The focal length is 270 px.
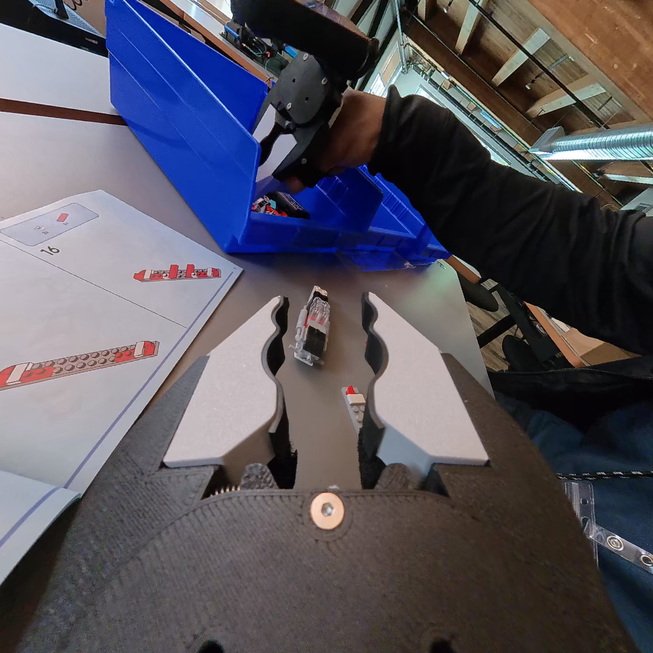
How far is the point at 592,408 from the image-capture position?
0.324 metres

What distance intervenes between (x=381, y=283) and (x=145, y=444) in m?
0.402

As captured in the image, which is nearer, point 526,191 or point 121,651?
point 121,651

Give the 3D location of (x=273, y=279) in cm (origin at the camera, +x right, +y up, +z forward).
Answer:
(-5.4, 4.8, 28.0)

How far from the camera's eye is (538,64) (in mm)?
4160

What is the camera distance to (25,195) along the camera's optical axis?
0.184 m

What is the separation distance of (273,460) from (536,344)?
1605 mm

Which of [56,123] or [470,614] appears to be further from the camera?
[56,123]

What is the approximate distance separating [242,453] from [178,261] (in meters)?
0.202

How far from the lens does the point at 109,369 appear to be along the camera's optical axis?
0.469ft

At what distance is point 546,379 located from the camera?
0.375 meters

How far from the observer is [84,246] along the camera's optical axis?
0.600 feet

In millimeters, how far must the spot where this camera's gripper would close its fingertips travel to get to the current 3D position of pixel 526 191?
289

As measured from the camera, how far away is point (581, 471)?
0.266 meters

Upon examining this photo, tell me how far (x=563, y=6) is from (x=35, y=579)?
17.630ft

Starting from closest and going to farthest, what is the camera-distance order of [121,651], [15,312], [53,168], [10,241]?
[121,651]
[15,312]
[10,241]
[53,168]

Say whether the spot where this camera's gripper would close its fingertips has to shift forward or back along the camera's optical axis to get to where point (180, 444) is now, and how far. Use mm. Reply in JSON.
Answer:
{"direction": "back", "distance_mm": 87}

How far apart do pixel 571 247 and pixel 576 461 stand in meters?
0.222

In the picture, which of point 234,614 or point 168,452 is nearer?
point 234,614

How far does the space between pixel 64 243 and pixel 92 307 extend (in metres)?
0.056

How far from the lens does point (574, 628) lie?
3.8cm

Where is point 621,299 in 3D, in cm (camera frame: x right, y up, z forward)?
(31.2, 2.9, 29.0)

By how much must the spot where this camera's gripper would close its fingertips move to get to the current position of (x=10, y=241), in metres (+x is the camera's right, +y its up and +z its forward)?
(-0.183, 0.033, 0.006)

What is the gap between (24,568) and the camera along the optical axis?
0.302 feet

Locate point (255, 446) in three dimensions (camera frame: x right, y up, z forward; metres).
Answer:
(-0.017, -0.030, 0.068)

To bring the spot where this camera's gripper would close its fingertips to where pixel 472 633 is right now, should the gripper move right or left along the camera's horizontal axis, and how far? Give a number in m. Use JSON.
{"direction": "right", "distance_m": 0.020}

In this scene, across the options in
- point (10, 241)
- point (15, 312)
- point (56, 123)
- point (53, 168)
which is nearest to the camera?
point (15, 312)
